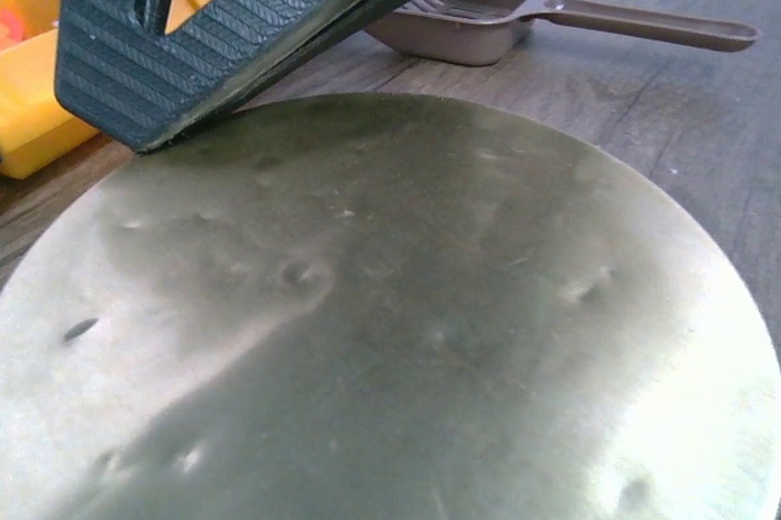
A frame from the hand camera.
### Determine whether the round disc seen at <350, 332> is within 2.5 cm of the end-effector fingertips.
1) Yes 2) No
2

